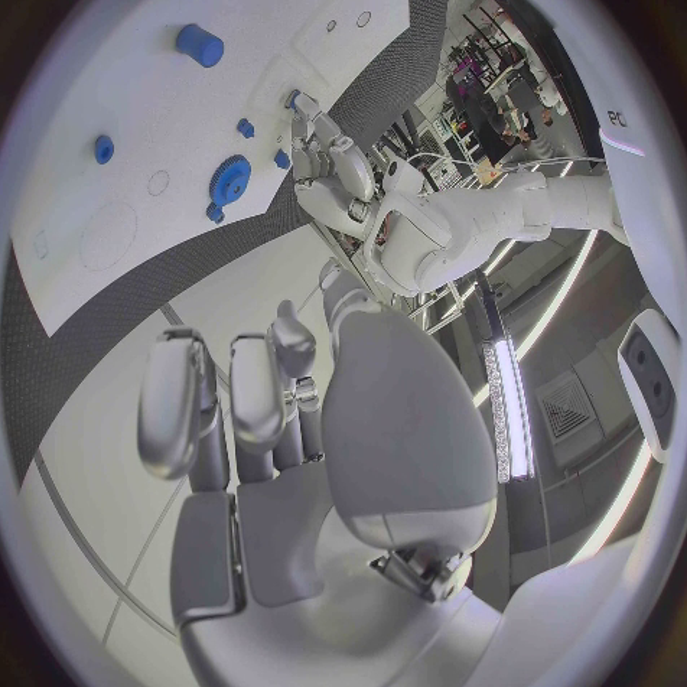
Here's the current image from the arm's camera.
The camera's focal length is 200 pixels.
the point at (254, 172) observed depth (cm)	24.0
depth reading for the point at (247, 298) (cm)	111.1
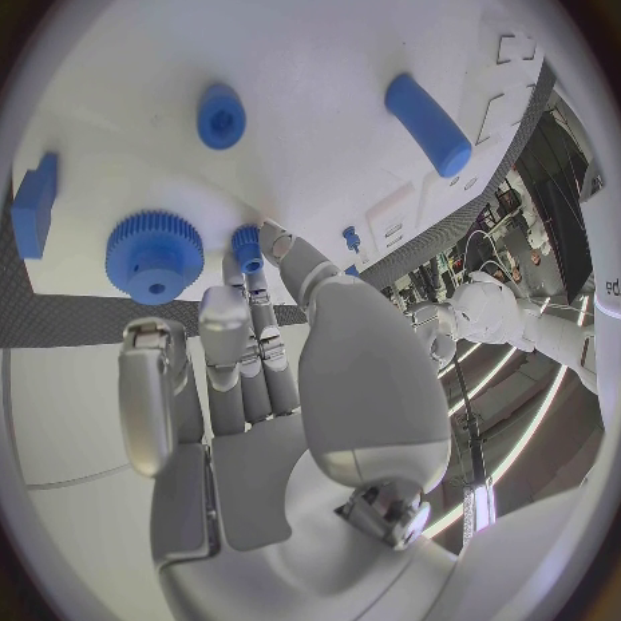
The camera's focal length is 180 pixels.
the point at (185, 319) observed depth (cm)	18.7
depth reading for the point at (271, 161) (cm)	7.7
